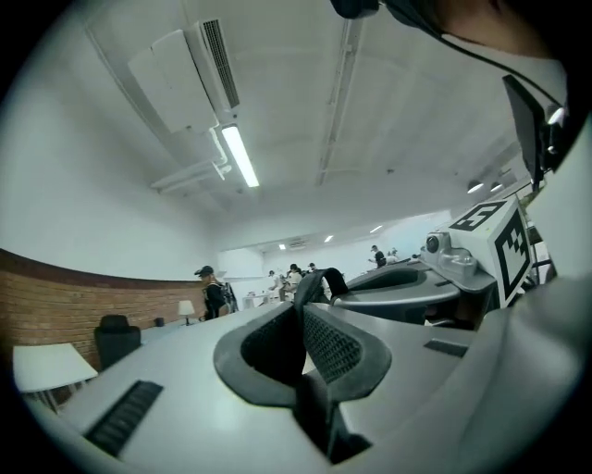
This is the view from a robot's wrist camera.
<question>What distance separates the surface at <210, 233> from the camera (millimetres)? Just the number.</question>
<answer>3089</answer>
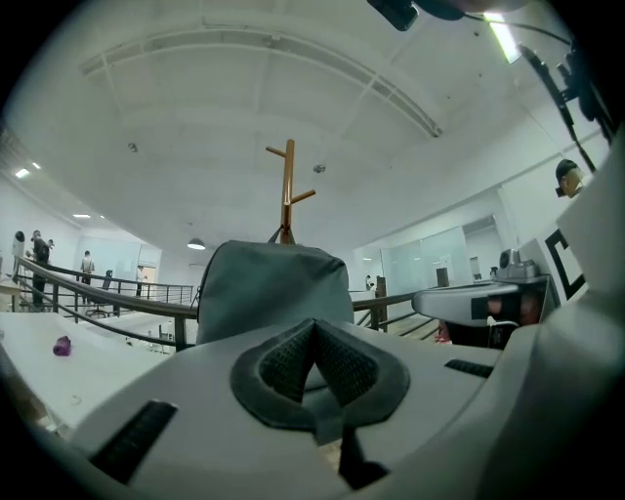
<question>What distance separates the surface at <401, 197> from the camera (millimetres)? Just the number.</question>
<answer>2714</answer>
